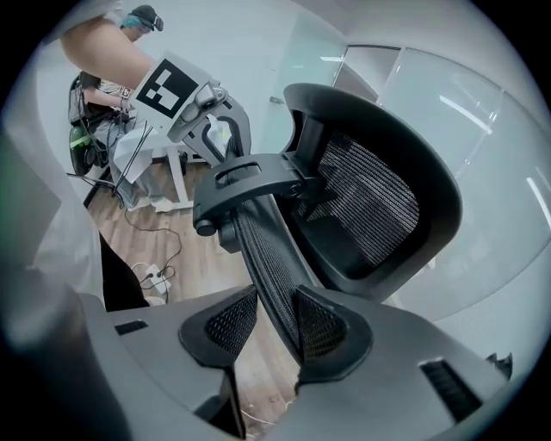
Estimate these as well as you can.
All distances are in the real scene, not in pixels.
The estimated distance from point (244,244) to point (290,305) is 67 mm.
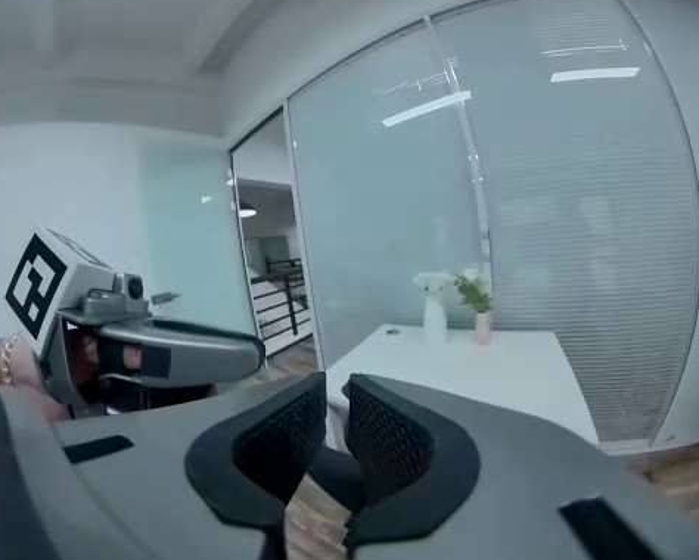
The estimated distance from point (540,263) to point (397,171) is 762 mm.
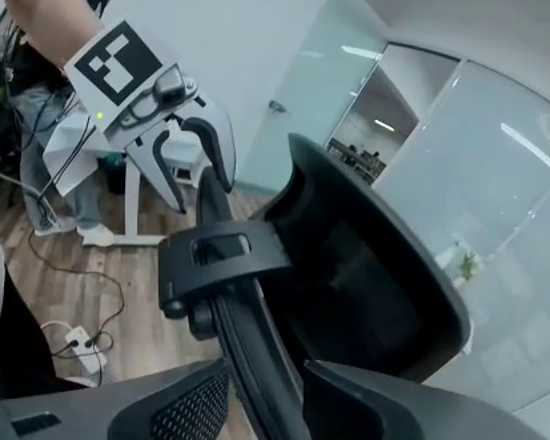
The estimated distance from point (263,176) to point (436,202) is 1686 mm.
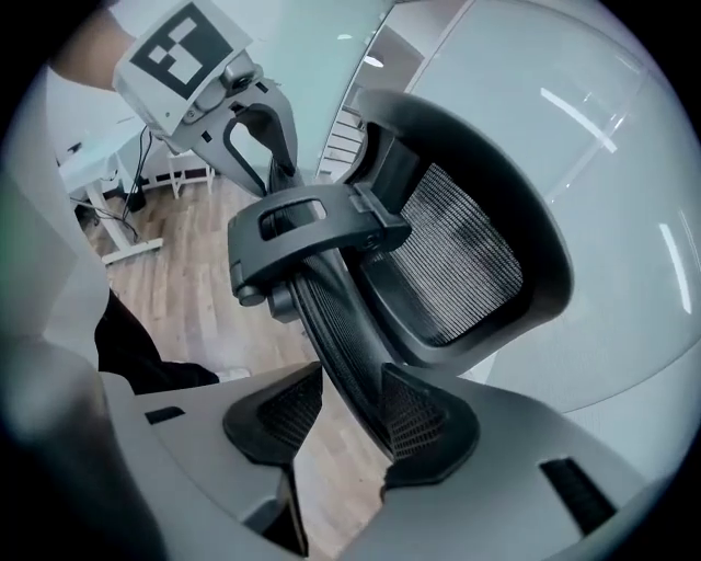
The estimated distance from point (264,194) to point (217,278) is 992 mm.
